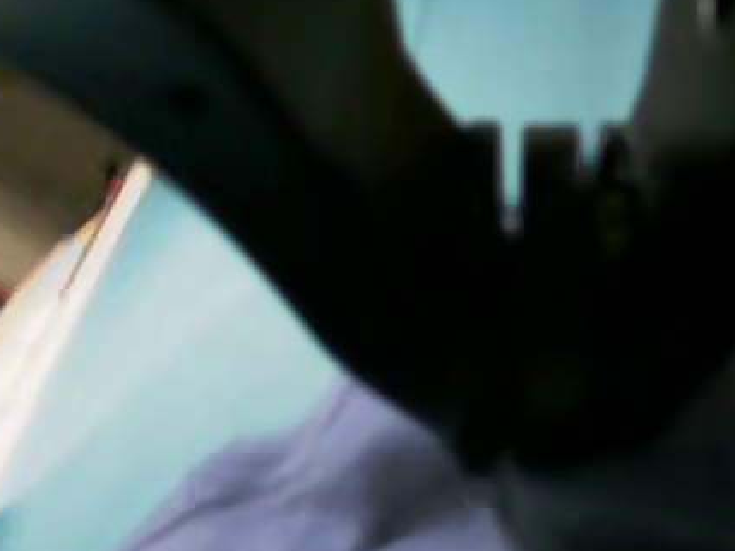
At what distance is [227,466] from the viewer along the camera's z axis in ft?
1.31

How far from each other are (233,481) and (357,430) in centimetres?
10.3

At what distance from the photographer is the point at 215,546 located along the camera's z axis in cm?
36.5

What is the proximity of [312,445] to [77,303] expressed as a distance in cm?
73.4

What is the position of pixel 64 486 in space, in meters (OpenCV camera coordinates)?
(-0.195, 0.140, 0.625)

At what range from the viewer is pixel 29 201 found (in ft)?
16.24

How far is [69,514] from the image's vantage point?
22.55 inches

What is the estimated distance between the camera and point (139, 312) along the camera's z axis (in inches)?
29.57

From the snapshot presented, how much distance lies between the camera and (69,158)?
4.80m

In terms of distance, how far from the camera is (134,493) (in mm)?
497

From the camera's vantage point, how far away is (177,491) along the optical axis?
430mm

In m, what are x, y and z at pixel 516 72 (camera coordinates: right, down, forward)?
(0.067, -0.091, 0.408)

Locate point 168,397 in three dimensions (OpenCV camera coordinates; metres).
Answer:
(-0.114, 0.072, 0.548)

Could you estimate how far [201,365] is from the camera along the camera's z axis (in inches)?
21.00

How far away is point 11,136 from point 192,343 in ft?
15.01
